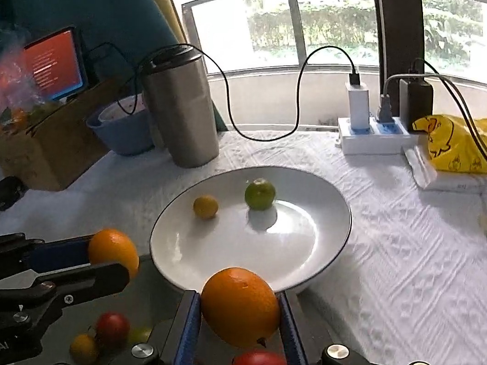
closer to camera (the yellow bag vs the red fruit at column 113, row 326):
The red fruit.
true width of the green fruit at column 259, row 193:
3 centimetres.
distance between the white plate at column 287, row 243 and the red fruit at column 113, row 326:
16 centimetres.
the white plate distance to camera:
25 centimetres.
